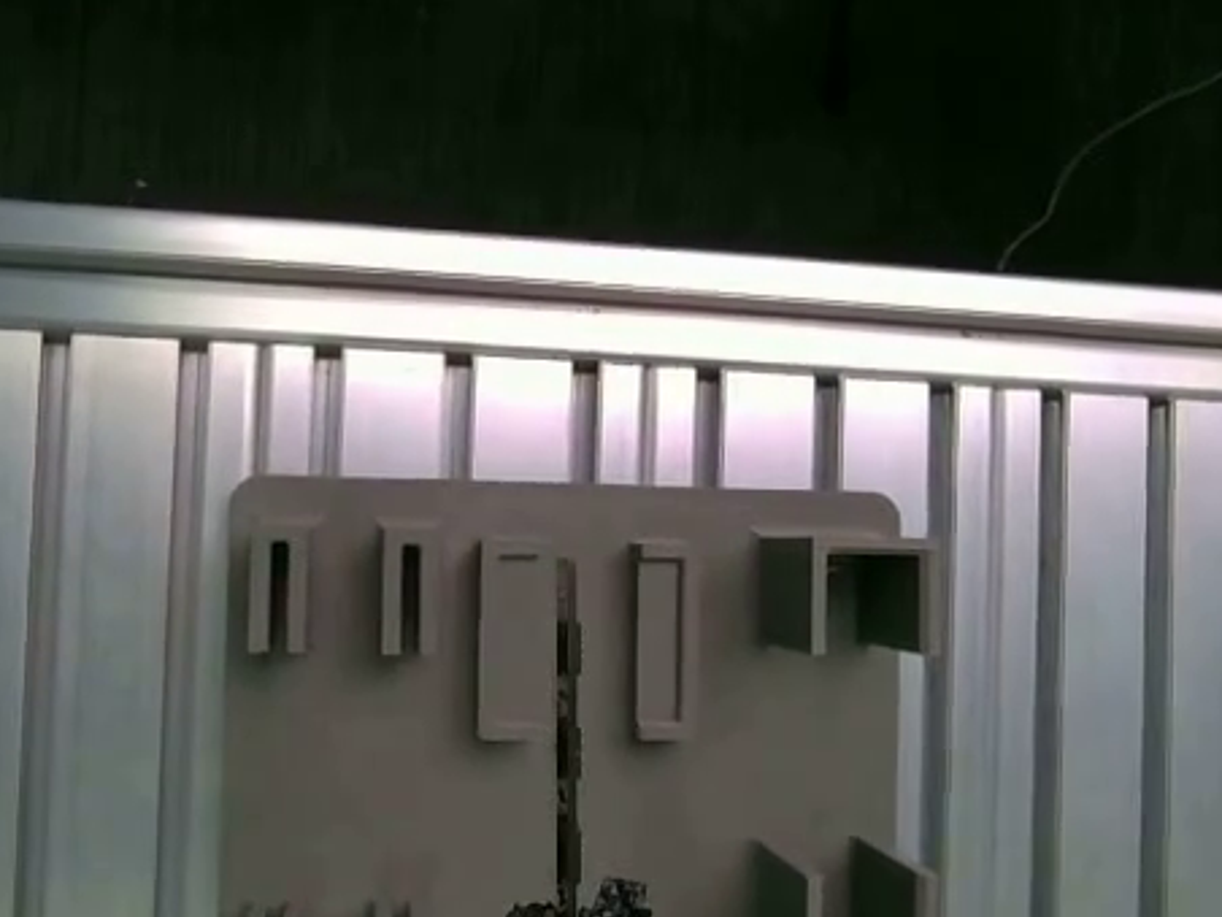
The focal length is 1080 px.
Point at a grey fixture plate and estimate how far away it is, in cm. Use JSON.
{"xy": [385, 826], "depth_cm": 31.6}
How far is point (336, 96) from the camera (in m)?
1.143
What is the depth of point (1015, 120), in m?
1.261
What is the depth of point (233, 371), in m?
0.319
